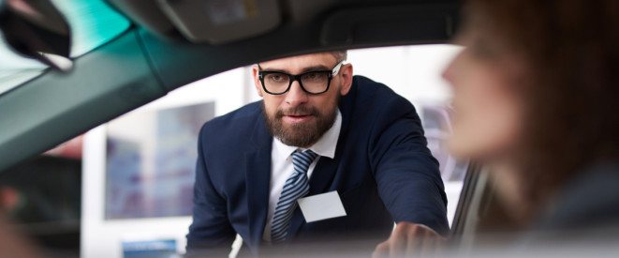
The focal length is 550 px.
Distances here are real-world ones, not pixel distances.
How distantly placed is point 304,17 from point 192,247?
121 cm

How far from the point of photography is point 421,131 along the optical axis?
2016 mm

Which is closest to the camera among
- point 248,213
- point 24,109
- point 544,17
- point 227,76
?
point 544,17

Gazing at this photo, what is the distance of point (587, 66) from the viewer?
0.60 m

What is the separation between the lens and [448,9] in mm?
1322

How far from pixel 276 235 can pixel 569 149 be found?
156cm

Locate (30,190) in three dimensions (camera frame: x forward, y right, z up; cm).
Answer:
(616, -312, -69)

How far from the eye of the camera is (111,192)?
622 centimetres

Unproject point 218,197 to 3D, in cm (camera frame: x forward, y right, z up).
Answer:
(216, -36, -27)

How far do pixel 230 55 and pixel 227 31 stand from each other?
0.26 ft

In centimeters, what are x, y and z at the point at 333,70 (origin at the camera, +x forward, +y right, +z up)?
(200, 9, 21)

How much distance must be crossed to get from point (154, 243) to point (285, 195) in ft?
14.0

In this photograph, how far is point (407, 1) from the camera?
130 cm

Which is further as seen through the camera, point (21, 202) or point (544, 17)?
point (21, 202)

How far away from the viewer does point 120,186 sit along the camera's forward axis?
620cm

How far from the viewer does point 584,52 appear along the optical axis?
0.60m

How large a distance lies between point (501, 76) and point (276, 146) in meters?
1.55

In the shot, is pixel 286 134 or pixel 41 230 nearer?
pixel 286 134

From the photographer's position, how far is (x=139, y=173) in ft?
20.1

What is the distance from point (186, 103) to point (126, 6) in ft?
15.5

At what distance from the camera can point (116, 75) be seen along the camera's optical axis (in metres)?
1.24

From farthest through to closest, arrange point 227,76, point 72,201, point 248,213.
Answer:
1. point 72,201
2. point 227,76
3. point 248,213

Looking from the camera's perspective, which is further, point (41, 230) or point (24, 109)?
point (41, 230)
